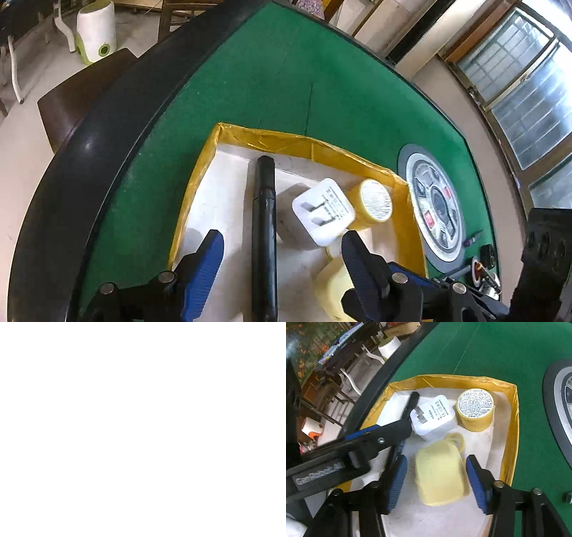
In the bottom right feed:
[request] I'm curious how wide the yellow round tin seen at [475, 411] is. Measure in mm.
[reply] Close to 40 mm.
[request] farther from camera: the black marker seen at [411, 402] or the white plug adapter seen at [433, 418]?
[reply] The black marker is further away.
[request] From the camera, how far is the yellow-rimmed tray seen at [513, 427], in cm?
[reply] The camera is 11.5 cm from the yellow-rimmed tray seen at [513, 427].
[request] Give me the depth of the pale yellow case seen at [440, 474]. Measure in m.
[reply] That's 0.118 m.
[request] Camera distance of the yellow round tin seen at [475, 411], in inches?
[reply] It's about 5.3 in away.
